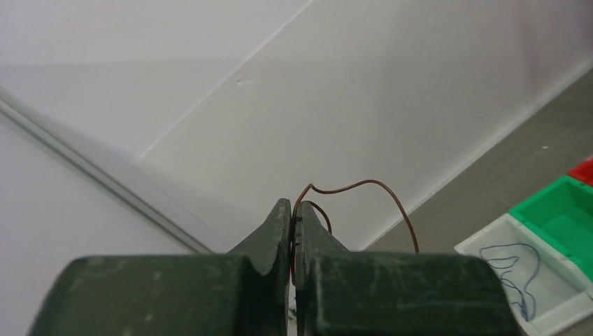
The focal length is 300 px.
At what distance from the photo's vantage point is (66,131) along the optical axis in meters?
0.61

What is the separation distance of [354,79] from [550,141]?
1.601ft

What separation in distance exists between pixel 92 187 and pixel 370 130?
63.4cm

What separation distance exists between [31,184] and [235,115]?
1.402ft

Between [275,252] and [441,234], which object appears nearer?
[275,252]

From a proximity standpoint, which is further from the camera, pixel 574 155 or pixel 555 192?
pixel 574 155

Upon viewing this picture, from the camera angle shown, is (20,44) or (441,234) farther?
(441,234)

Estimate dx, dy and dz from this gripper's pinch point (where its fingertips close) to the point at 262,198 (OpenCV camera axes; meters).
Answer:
(-0.082, 0.053, 0.608)

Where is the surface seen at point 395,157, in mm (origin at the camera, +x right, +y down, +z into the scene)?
(260, -32, 790)

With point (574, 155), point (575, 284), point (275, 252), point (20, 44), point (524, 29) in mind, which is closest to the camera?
point (275, 252)

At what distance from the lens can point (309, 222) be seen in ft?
0.37

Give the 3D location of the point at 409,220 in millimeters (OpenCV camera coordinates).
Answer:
(309, 137, 824)

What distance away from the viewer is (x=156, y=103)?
0.63m

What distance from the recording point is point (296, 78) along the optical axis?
0.67 meters

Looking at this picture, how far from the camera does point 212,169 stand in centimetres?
70.4

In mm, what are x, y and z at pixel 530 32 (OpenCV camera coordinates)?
(576, -338, 736)

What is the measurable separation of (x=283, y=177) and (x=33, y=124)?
0.52 metres

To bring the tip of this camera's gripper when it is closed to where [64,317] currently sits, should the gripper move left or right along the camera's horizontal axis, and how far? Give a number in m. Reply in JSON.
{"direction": "left", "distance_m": 0.021}

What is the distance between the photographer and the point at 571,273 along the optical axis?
464 millimetres

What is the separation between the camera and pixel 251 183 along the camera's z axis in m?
0.74

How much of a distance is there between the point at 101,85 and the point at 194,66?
18.4 centimetres

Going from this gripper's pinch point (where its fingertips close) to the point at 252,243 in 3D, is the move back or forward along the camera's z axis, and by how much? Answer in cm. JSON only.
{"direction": "back", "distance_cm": 5.8}

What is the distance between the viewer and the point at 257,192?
74.9 centimetres

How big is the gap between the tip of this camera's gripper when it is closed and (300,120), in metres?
0.57

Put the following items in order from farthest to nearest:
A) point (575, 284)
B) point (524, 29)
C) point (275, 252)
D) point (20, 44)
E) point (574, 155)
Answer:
point (524, 29), point (574, 155), point (20, 44), point (575, 284), point (275, 252)

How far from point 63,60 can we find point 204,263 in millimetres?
722

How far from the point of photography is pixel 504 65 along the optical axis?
0.75 m
